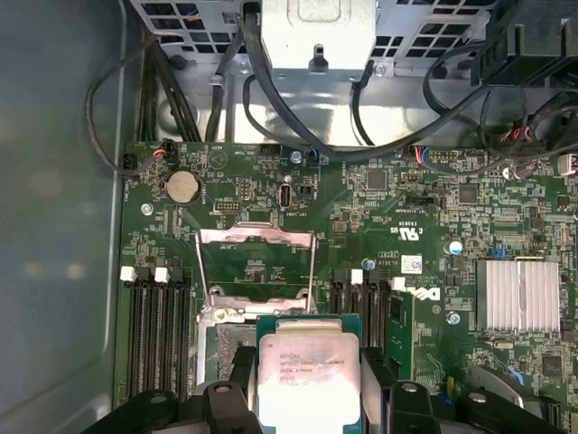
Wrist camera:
In camera coordinates, the spot at [149, 89] has a depth of 0.247 m.
Looking at the spot at [39, 415] and the spot at [189, 242], what sits nearer the lens is the spot at [39, 415].
Seen from the camera, the spot at [58, 69] lies at a depth of 0.167 m.
Seen from the camera, the spot at [420, 94] lies at a depth of 0.246 m.
